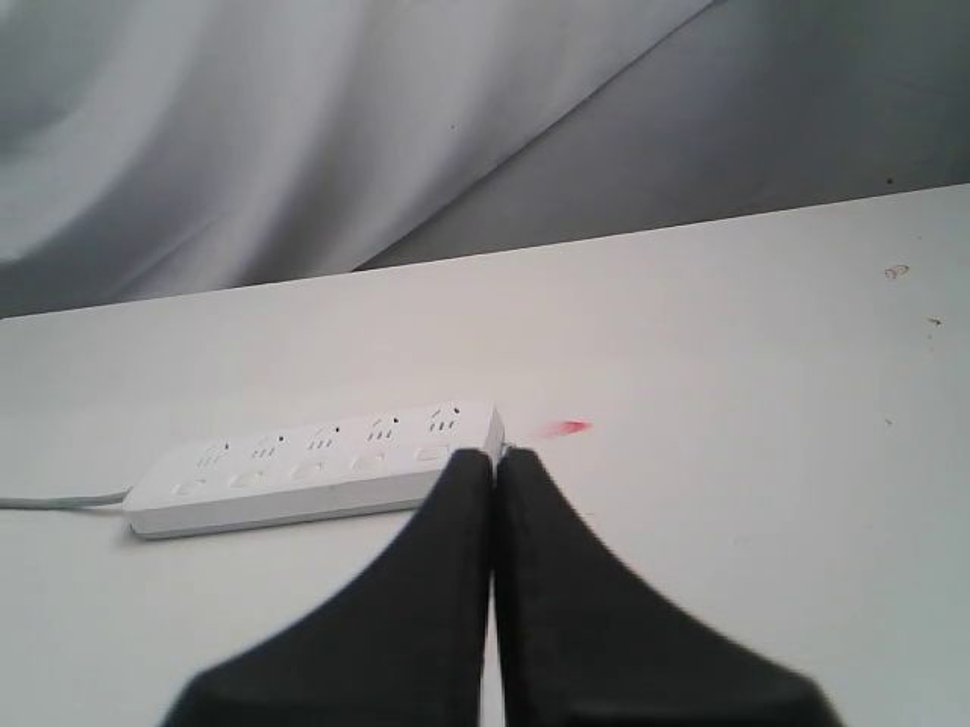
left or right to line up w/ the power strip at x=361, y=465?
Aligning the TCP with the power strip at x=361, y=465 requires a shift to the left.
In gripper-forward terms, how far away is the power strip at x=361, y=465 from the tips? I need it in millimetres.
The forward distance from the fingertips along the gripper's pointing direction to the power strip at x=361, y=465 is 286 millimetres.
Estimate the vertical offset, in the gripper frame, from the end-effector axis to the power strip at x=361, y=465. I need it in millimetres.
The gripper's vertical error to the power strip at x=361, y=465, expressed in its own frame, is 154 millimetres down.
